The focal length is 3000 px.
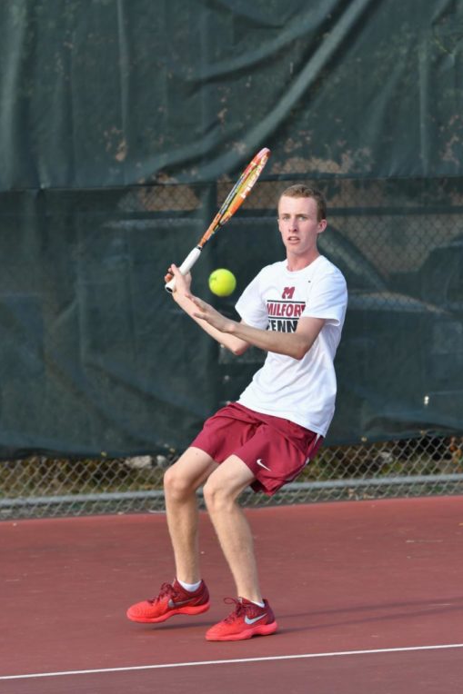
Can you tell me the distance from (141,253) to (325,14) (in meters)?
1.54

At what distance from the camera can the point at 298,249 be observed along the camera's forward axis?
1049 cm

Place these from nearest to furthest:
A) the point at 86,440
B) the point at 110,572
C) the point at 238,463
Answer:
the point at 238,463 → the point at 110,572 → the point at 86,440

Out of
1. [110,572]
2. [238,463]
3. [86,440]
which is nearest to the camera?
[238,463]

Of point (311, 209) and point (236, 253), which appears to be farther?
point (236, 253)

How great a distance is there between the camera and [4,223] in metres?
14.9

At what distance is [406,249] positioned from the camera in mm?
15461

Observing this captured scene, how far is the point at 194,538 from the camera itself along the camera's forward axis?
1050cm

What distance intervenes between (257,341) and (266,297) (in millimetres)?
899

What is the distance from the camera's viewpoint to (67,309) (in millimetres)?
14973

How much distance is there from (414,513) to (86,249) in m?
2.13

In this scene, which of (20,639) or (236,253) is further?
(236,253)

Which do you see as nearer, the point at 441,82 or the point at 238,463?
the point at 238,463

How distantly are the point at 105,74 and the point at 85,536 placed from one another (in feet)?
7.57

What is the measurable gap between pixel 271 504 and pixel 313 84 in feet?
7.39

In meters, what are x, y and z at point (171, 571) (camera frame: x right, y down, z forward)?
(-0.26, 0.96, 12.78)

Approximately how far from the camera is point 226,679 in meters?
9.16

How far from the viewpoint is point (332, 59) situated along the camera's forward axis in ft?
50.0

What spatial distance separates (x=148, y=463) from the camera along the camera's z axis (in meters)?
15.9

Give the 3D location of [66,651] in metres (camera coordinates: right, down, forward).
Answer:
(-0.55, 1.03, 10.07)

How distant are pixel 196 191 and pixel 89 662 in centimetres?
564

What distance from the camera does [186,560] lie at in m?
10.5

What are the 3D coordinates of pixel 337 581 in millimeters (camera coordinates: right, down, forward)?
(434, 959, 12227)
